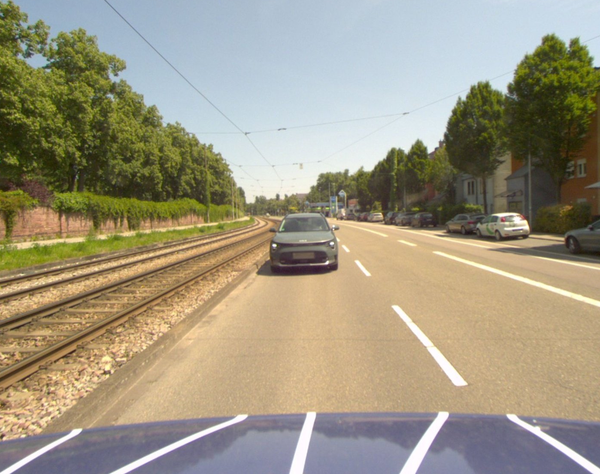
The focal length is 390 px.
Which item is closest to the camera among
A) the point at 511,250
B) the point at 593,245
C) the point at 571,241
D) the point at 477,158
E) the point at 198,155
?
the point at 593,245

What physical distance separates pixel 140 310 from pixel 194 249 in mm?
12329

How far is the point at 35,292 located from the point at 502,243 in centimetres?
2066

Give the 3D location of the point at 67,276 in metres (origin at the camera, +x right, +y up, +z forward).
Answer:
(-6.81, -1.15, 11.76)

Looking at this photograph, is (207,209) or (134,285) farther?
(207,209)

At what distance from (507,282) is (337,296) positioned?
12.7 ft

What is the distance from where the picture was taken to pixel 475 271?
9.97m

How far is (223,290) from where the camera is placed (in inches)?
341

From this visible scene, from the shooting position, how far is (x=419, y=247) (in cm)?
1685

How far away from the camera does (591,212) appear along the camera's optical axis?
82.8ft

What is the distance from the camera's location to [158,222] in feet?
135

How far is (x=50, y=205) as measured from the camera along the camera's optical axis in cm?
2337

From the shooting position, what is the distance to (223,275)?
1123 centimetres

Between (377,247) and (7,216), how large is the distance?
721 inches

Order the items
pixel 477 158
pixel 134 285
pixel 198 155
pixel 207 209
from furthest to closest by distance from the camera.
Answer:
pixel 198 155
pixel 207 209
pixel 477 158
pixel 134 285

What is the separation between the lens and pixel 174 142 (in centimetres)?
5685

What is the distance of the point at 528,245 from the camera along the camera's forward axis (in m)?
19.1

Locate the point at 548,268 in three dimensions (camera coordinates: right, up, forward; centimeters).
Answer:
(703, -88, 1089)

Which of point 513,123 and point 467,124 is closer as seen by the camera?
point 513,123

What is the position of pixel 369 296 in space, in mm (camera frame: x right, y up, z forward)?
(1385, -1168, 7764)

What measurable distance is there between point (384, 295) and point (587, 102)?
22027 mm

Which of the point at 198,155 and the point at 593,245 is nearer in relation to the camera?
the point at 593,245

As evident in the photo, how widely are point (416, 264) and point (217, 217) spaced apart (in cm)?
6036
